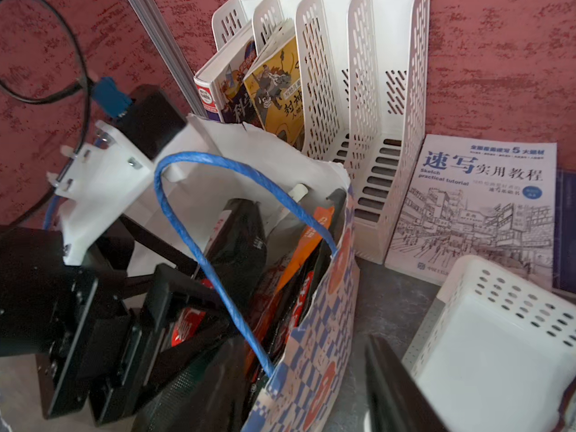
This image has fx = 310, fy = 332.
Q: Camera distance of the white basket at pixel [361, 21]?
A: 42.4 centimetres
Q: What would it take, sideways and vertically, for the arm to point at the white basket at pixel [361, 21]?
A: right 8.1 centimetres, then up 8.6 centimetres
